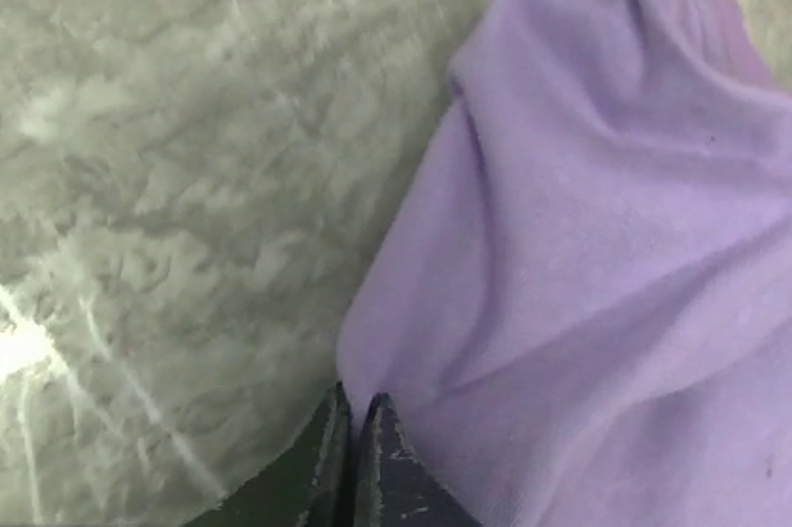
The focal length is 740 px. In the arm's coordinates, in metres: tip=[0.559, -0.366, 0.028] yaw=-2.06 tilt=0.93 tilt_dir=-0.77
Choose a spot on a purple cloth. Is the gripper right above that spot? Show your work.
Purple cloth: at (636, 325)
Going straight down, the gripper lands at: (353, 406)
Error right in the picture: about 0.057 m
Error up in the picture: about 0.018 m
Picture right, in the arm's axes = (cos(yaw), sin(yaw)) = (cos(-2.06), sin(-2.06)) = (-0.470, -0.883)
Picture up, in the arm's axes = (-sin(yaw), cos(yaw)) = (0.883, -0.470)
Move = error right * picture right + error up * picture up = 0.057 * (-0.470, -0.883) + 0.018 * (0.883, -0.470) = (-0.011, -0.059) m
New position = tip + move = (0.559, -0.366) + (-0.011, -0.059) = (0.548, -0.425) m
Length of the move = sqrt((-0.011)^2 + (-0.059)^2) = 0.060 m
Lined up (within 0.02 m)? 0.060 >= 0.02, so no
